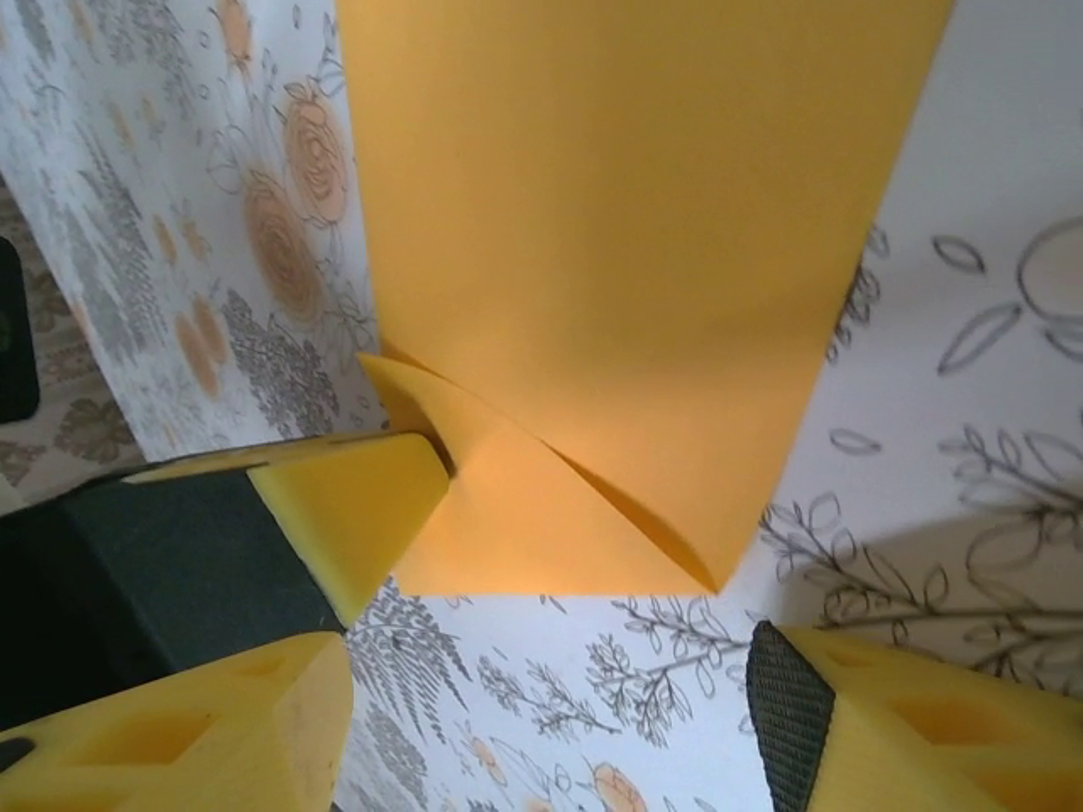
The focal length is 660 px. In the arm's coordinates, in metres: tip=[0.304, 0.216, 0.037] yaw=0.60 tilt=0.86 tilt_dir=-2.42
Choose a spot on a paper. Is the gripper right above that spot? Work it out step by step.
Paper: pixel (621, 195)
Where the gripper would land: (666, 572)
Offset right in the picture ≈ -0.014 m
Offset up in the picture ≈ 0.058 m
Picture right, in the arm's axes = (cos(yaw), sin(yaw)) = (cos(0.60), sin(0.60)) = (0.825, 0.565)
Picture up, in the arm's axes = (-sin(yaw), cos(yaw)) = (-0.565, 0.825)
Move = offset right × picture right + offset up × picture up = -0.014 × (0.825, 0.565) + 0.058 × (-0.565, 0.825) = (-0.044, 0.040) m
Target = tip + move = (0.304, 0.216) + (-0.044, 0.040) = (0.260, 0.256) m
Length of the move = √((-0.044)² + 0.040²) = 0.059 m
Lined up (within 0.02 m)? 0.059 ≥ 0.02, so no
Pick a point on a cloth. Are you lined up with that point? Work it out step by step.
Cloth: pixel (919, 528)
Where the gripper would land: (666, 572)
Offset right in the picture ≈ 0.031 m
Offset up in the picture ≈ 0.027 m
Picture right, in the arm's axes = (cos(yaw), sin(yaw)) = (cos(0.60), sin(0.60)) = (0.825, 0.565)
Picture up, in the arm's axes = (-sin(yaw), cos(yaw)) = (-0.565, 0.825)
Move = offset right × picture right + offset up × picture up = 0.031 × (0.825, 0.565) + 0.027 × (-0.565, 0.825) = (0.010, 0.040) m
Target = tip + move = (0.304, 0.216) + (0.010, 0.040) = (0.314, 0.256) m
Length of the move = √(0.010² + 0.040²) = 0.041 m
Lined up (within 0.02 m)? 0.041 ≥ 0.02, so no
